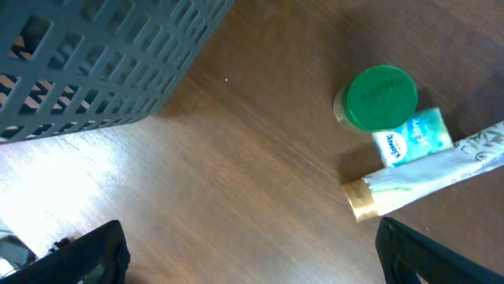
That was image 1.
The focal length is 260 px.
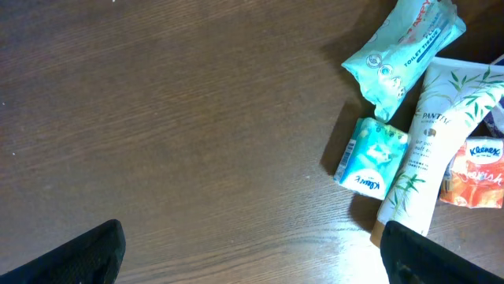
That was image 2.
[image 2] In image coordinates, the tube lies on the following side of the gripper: right.
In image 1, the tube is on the right.
